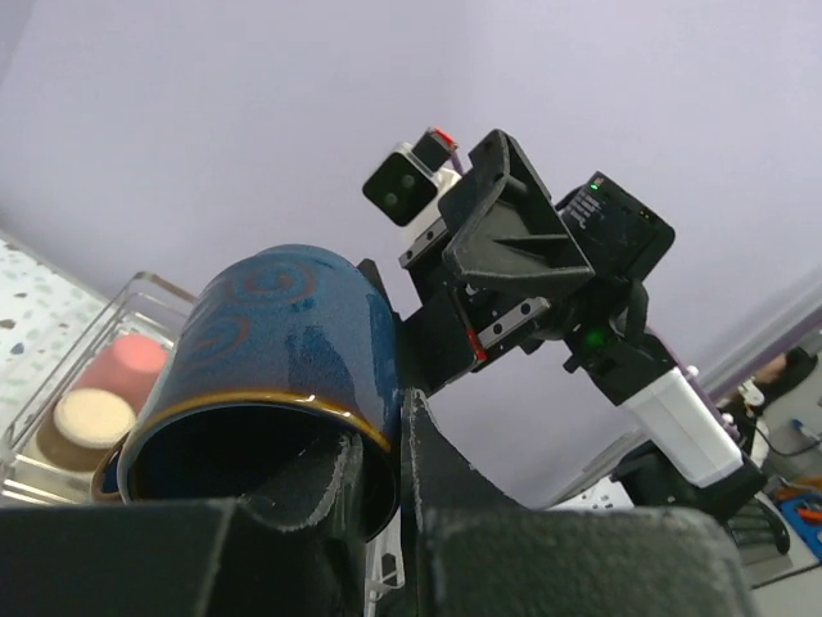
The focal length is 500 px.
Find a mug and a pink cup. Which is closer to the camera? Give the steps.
Mug: at (284, 356), depth ≈ 10.8 cm
Pink cup: at (126, 366), depth ≈ 47.6 cm
Depths: 10.8 < 47.6
Answer: mug
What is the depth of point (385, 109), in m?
0.63
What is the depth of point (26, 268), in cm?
64.6
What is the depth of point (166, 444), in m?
0.12
